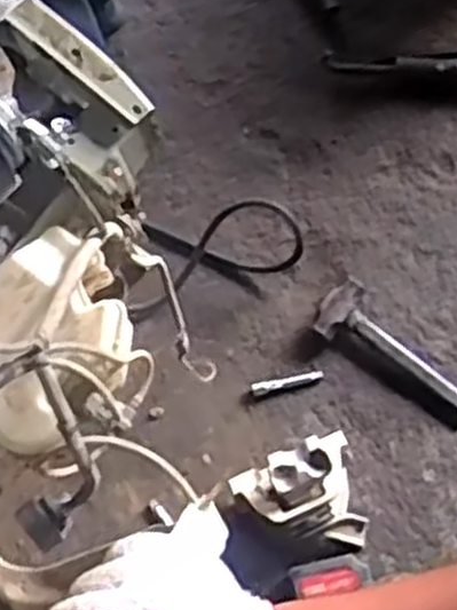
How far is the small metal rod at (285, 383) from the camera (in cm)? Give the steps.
Opposite edges: (247, 393), (324, 375)
Actual size ≈ 13.4 cm
Apparent size = √((324 − 247)² + (393 − 375)²) = 79 px
Focal length ≈ 880 px
Distance from the camera = focal length × actual size / apparent size = 880 × 13.4 / 79 = 149.3 cm
